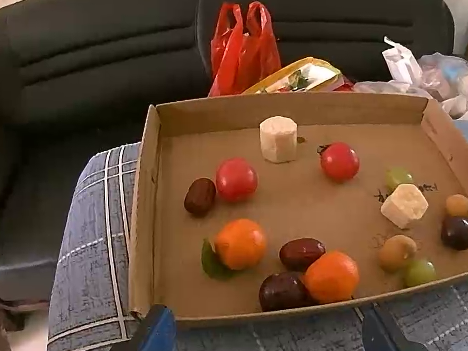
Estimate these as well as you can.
<question>15 mm of clearance, enough for the orange at (331,279)? Reply YES or NO.</question>
<answer>NO.</answer>
<question>What is the distance between the camera and the orange at (331,279)? Use millimeters. Number only.</question>
<answer>195</answer>
<question>Depth-wise, which is further back, the tray or the yellowish fruit at (399,247)?</question>
<answer>tray</answer>
